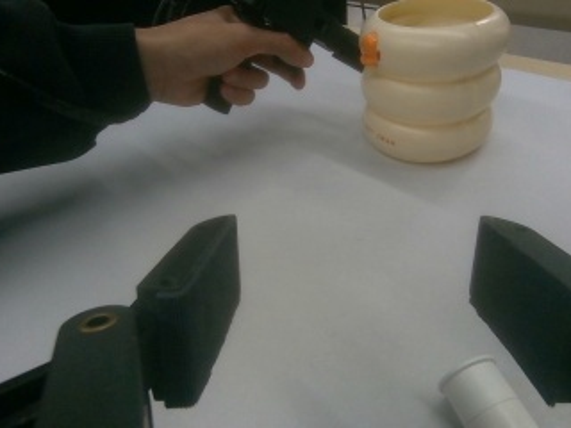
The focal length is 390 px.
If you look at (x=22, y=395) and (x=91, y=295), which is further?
(x=91, y=295)

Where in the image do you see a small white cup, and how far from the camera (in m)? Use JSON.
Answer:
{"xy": [482, 395], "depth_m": 0.141}

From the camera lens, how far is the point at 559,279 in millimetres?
64

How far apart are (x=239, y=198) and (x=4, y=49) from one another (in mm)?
168

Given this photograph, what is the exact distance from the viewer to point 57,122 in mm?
275

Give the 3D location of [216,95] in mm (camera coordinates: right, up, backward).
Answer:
(-57, 100, -332)

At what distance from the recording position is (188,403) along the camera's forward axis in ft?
0.243

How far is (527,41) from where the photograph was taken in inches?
77.33

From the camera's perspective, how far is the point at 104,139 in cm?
40.5

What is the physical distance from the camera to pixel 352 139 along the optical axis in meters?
0.340

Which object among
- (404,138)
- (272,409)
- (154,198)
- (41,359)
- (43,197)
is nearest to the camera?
(272,409)

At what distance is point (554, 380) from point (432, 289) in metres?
0.149

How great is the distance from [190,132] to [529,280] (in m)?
0.361

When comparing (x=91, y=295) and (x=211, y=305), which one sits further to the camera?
(x=91, y=295)

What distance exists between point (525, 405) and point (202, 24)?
12.12 inches

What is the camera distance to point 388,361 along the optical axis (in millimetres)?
185

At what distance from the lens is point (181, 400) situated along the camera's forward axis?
7.4cm

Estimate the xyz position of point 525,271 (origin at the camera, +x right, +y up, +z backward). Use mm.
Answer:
(48, -12, -73)
